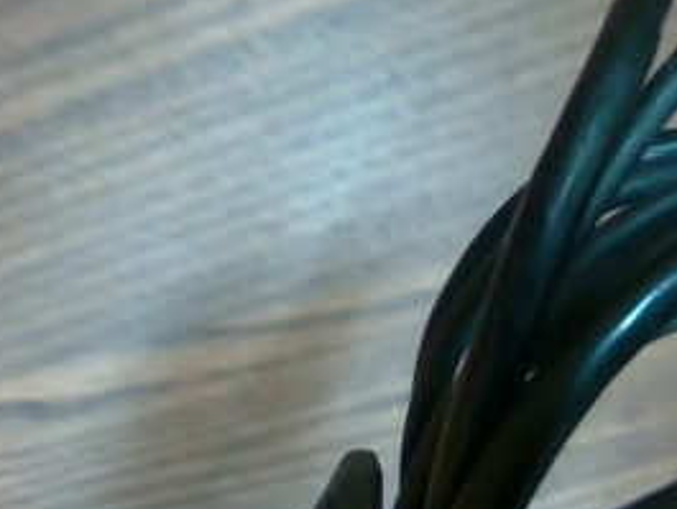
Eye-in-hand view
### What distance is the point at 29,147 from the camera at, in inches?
10.6 in

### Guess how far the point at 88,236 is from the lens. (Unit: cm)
26.8 cm

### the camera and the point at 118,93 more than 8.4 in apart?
Yes

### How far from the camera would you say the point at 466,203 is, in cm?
27.6 cm

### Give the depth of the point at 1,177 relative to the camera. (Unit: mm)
267 mm

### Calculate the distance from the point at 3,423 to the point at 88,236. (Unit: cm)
6.0 cm

